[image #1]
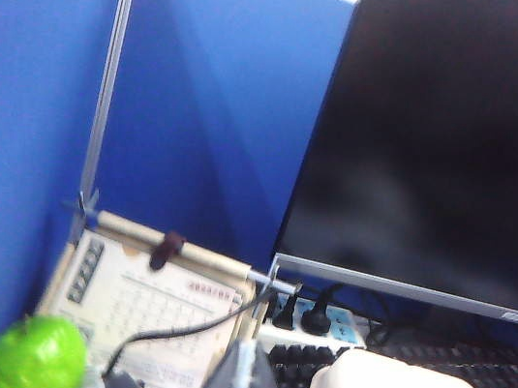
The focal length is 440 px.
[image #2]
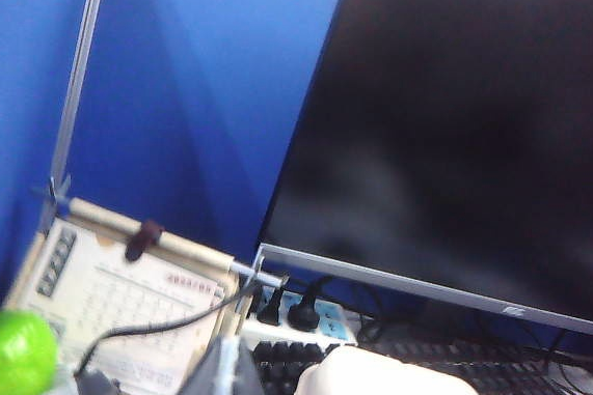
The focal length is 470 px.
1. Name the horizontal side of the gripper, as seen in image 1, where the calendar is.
left
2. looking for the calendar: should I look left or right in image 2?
left
